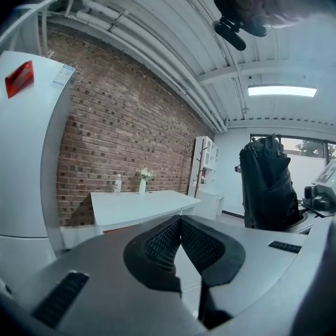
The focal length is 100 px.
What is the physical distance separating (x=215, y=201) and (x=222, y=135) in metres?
2.13

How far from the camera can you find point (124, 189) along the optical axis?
3.829ft

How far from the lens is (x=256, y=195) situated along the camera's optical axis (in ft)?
0.32

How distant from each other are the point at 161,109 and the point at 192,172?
135.6 centimetres

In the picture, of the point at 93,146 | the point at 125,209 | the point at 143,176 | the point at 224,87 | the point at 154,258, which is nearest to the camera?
the point at 154,258

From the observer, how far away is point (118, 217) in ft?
1.95

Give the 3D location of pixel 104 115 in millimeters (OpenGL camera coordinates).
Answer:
(-675, 537, -882)

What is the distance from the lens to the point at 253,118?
6.667ft

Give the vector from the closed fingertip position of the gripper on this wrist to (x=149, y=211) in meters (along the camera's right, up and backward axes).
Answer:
(-0.180, -0.306, -0.684)

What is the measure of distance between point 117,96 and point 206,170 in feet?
7.77

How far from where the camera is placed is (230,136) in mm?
2581

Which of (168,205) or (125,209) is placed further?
(168,205)

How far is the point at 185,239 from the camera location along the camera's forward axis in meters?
0.09

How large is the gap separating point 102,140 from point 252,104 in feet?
9.64

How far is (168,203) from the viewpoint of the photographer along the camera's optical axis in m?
1.06

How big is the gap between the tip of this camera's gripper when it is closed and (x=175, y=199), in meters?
1.19

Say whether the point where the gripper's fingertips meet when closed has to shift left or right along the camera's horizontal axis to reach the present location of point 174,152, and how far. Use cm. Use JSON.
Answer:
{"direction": "right", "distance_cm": 10.0}

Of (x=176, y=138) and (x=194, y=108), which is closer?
(x=176, y=138)

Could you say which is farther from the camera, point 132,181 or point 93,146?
point 132,181

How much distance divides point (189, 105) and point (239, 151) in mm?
1870

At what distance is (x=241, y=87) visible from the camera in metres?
1.26

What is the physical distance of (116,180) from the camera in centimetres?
99.0

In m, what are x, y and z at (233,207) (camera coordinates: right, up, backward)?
(1.806, -1.128, -2.321)

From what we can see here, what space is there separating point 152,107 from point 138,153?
665 mm

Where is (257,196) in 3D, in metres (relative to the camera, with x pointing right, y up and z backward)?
(0.114, -0.038, -0.096)

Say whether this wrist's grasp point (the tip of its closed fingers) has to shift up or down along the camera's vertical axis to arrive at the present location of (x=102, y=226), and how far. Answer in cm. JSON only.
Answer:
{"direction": "down", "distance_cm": 30.2}

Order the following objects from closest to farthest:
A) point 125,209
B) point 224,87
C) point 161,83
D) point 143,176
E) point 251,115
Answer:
point 125,209
point 143,176
point 161,83
point 224,87
point 251,115
